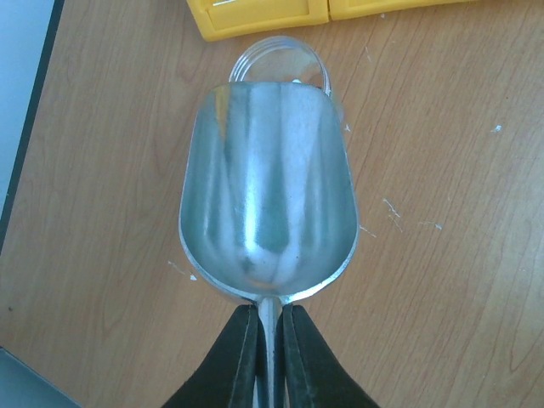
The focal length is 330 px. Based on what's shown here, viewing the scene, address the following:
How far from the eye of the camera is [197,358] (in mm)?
358

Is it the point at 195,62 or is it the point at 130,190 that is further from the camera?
the point at 130,190

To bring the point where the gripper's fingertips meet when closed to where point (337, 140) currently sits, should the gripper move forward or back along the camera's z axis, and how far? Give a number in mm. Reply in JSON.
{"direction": "forward", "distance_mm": 26}

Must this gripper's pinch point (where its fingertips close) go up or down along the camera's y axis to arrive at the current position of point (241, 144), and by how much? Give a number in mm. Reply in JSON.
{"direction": "up", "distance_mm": 57}

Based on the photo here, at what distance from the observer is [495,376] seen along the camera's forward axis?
0.269m

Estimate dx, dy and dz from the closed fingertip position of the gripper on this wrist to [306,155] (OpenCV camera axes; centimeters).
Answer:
(1.3, -5.3, 2.6)

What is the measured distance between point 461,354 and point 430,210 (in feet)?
0.407

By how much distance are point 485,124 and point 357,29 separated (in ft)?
0.452

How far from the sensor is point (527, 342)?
0.262m

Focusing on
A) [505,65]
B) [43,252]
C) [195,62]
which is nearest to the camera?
[505,65]

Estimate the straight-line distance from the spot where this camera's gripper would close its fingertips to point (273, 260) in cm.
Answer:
2.2

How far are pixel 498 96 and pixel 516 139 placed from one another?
38mm

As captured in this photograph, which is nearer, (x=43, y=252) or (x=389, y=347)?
(x=389, y=347)

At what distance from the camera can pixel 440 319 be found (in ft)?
0.924

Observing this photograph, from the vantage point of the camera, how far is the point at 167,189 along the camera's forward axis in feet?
1.198

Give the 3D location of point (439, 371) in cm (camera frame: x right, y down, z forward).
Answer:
(14.6, 14.3, 28.3)

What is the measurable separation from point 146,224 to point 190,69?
0.582ft

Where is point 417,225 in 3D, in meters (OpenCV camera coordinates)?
(0.129, 0.017, 0.286)

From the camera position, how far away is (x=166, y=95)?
363mm

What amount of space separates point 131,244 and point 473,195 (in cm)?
35.0

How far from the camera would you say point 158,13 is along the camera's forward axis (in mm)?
364

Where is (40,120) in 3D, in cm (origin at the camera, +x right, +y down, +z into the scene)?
(-29.4, -11.0, 42.4)

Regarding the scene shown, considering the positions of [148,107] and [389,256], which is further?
[148,107]

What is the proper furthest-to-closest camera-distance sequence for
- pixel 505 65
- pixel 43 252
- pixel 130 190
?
pixel 43 252 → pixel 130 190 → pixel 505 65

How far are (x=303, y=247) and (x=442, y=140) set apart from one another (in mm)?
227

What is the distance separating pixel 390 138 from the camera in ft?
0.956

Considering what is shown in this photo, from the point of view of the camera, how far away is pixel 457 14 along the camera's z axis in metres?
0.273
